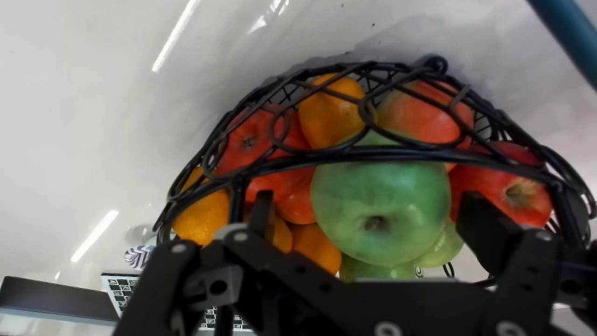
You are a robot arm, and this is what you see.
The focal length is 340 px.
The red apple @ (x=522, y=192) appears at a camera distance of 21.7 cm.
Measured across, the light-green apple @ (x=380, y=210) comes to 6.5 cm.
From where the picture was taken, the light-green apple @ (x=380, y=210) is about 15.5 cm away.
